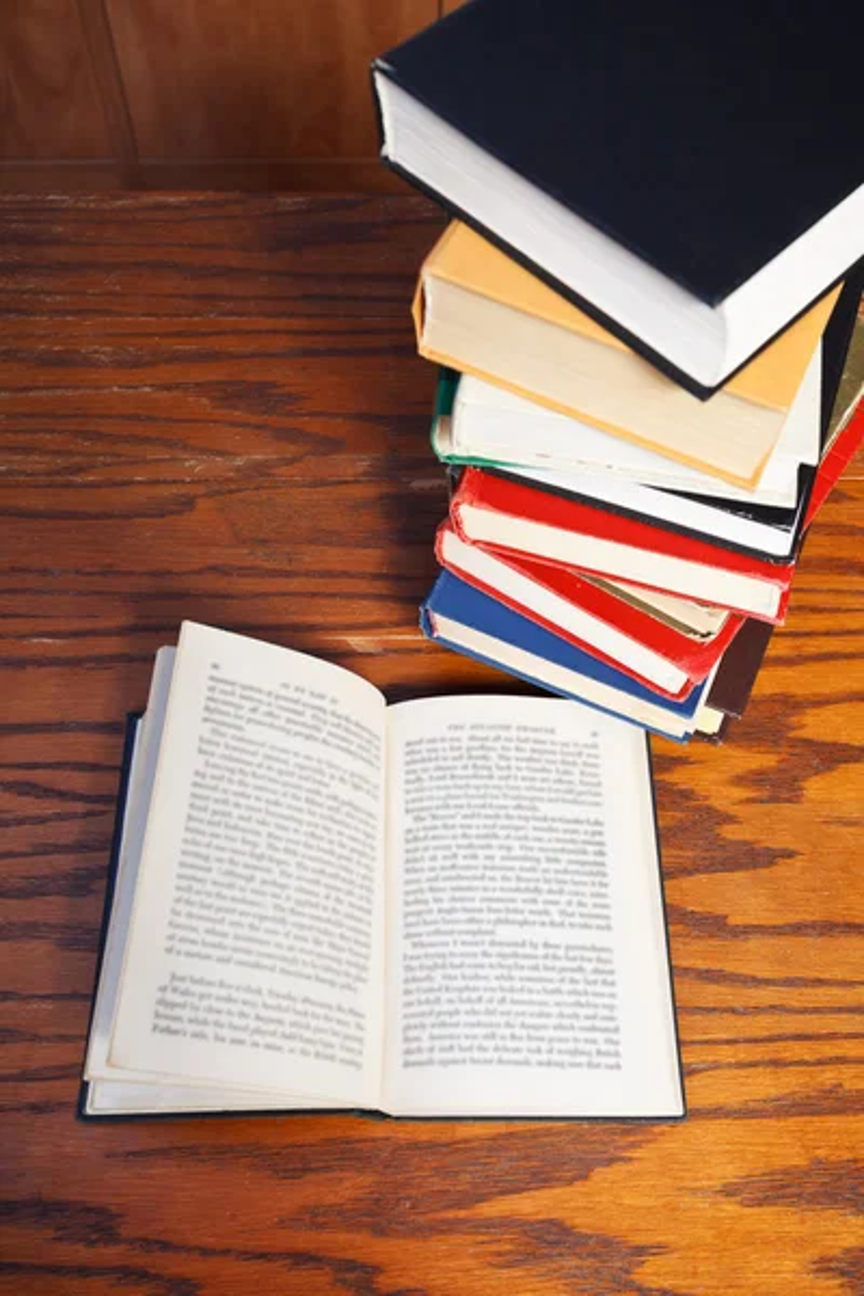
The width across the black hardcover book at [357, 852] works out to 0.243 meters.
